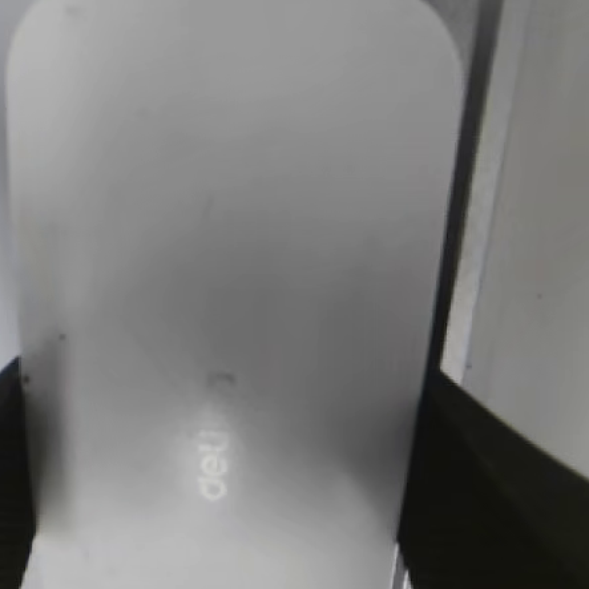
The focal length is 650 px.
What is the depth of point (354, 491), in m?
0.10
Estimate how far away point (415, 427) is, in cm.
9.7
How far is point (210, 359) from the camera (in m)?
0.10
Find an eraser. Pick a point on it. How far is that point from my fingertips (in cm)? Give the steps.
Where the fingertips would meet: pixel (213, 393), depth ≈ 12.1 cm
Eraser: pixel (230, 228), depth ≈ 8.9 cm
Ahead = object depth − fingertip depth = 8.9 − 12.1 = -3.2 cm
Right of the fingertips ≈ 0.3 cm
Down from the fingertips ≈ -2.9 cm
Total distance = √(ahead² + right² + down²) = √((-3.2)² + 0.3² + (-2.9)²) = 4.3 cm
